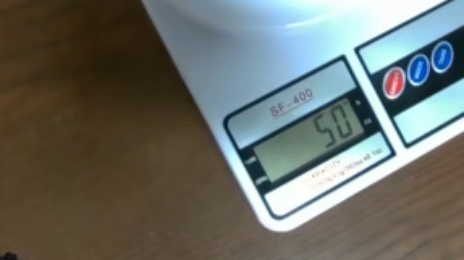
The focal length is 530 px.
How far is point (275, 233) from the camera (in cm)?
26.1
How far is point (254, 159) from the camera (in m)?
0.25
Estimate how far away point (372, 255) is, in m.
0.26
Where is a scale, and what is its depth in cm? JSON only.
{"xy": [343, 62], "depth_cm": 25.6}
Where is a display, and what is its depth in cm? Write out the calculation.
Pixel: (325, 133)
Edge pixels: (262, 163), (356, 116)
Size in pixels = sqrt((356 - 262)**2 + (163 - 116)**2) = 105 px
Physical size ~ 5.1 cm
Distance = focal length * physical size / size in pixels = 530 * 5.1 / 105 = 25.7 cm
